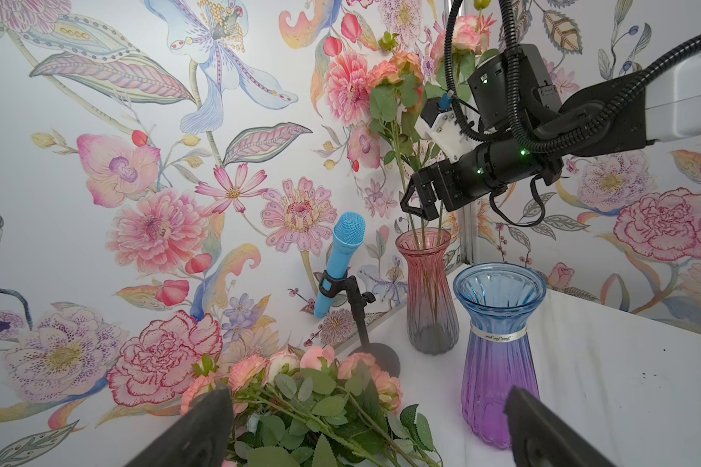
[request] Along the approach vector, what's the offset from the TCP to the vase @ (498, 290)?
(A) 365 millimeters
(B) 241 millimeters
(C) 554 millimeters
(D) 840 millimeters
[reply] (B)
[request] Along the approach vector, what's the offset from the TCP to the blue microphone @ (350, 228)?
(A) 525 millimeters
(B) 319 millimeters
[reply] (B)
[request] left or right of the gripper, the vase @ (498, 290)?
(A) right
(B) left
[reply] (A)
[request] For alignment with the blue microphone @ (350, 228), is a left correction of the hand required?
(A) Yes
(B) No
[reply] (A)
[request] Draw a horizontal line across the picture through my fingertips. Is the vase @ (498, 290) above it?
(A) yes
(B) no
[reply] (A)
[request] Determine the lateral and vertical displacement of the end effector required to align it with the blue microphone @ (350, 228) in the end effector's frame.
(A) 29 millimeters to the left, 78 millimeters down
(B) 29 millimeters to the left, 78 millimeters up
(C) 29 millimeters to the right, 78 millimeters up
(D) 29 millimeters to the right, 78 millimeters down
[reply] (A)
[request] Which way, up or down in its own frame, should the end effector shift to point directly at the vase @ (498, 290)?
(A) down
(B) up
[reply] (A)
